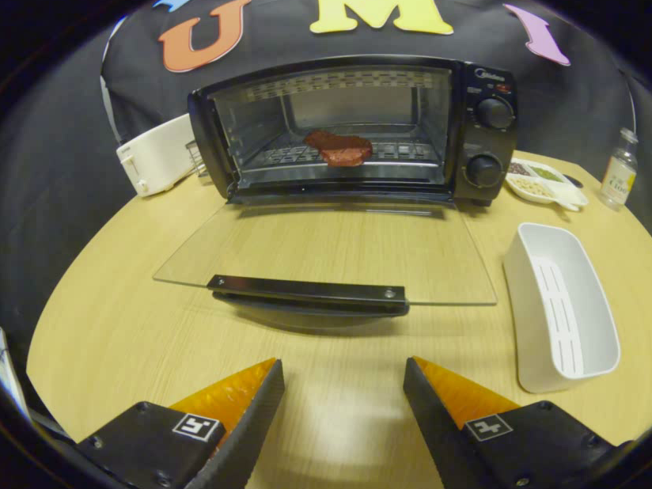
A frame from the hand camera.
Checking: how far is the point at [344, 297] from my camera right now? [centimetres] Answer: 14.8 centimetres
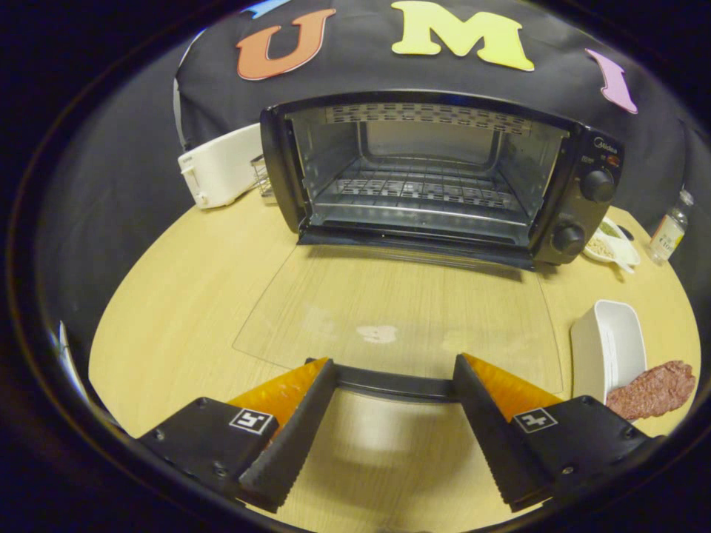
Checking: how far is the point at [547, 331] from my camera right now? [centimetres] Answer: 17.1 centimetres
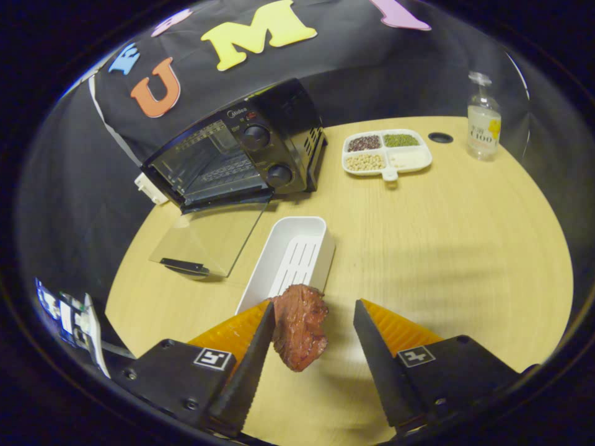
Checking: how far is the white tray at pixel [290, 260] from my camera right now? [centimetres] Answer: 24.8 centimetres
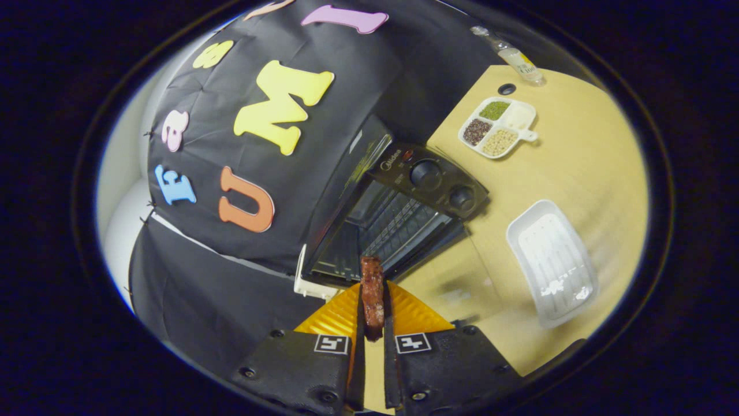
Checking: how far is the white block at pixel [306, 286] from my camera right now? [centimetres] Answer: 57.2 centimetres
